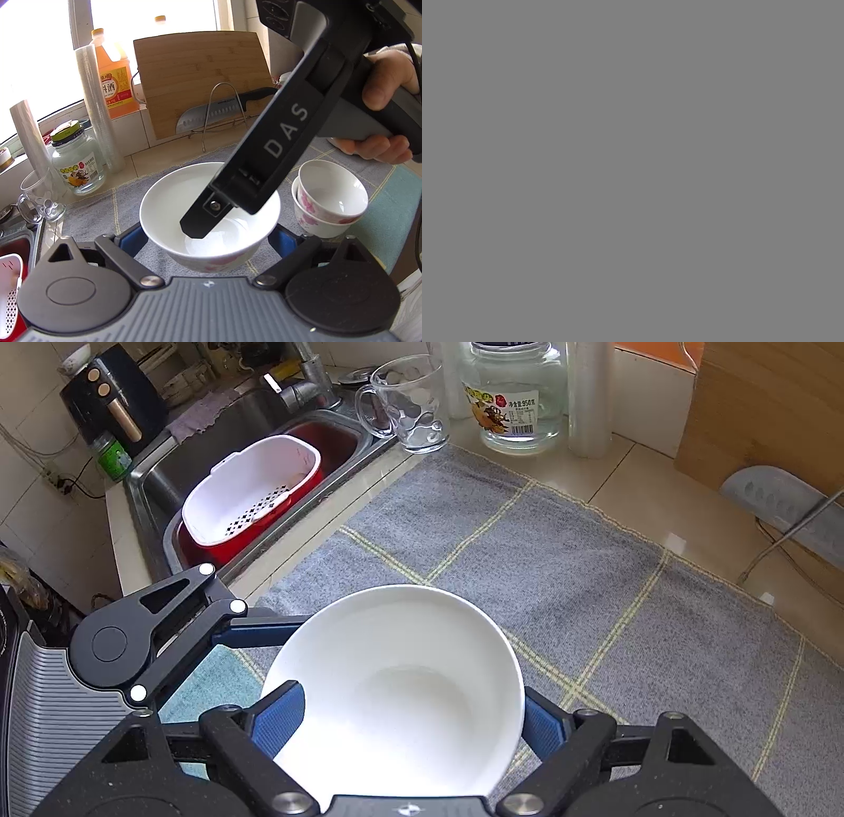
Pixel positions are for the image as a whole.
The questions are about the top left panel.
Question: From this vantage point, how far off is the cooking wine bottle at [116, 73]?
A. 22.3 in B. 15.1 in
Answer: B

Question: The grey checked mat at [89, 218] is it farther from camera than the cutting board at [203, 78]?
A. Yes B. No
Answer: B

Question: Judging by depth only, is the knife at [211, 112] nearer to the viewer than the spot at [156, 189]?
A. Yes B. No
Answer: B

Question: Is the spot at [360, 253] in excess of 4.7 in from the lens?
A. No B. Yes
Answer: A

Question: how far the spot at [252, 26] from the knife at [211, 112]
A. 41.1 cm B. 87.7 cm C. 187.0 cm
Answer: A

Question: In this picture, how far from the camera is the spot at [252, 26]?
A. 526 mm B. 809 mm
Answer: A

